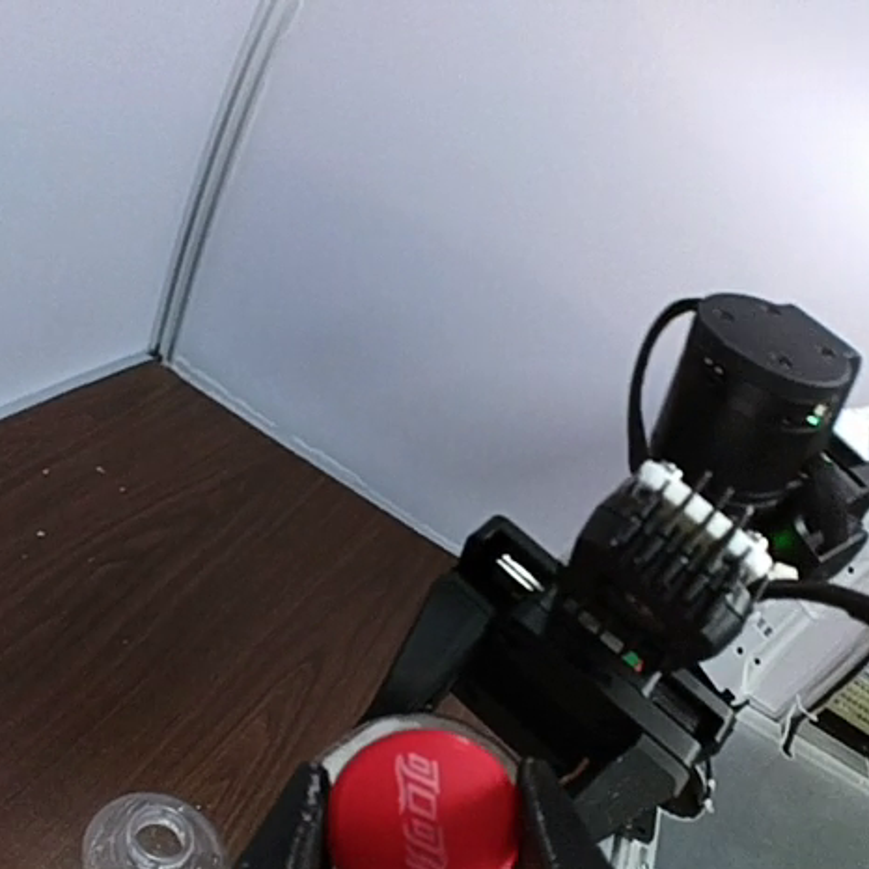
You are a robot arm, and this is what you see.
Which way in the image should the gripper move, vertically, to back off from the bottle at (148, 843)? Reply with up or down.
Up

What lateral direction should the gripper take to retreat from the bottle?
Right

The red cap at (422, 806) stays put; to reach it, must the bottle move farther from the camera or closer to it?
Closer

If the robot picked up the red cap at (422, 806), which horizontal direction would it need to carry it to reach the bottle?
Left

